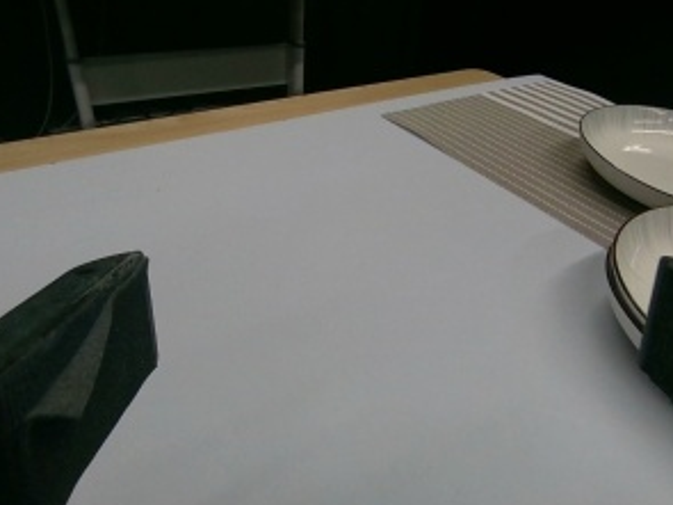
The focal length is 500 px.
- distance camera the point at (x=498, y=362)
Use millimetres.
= 252
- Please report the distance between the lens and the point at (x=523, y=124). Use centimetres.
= 50.8
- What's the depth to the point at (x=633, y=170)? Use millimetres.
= 439
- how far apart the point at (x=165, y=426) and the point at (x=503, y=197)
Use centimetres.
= 29.4
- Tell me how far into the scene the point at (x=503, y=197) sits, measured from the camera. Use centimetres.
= 38.8
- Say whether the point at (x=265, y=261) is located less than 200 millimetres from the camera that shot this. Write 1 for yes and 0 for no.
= 0
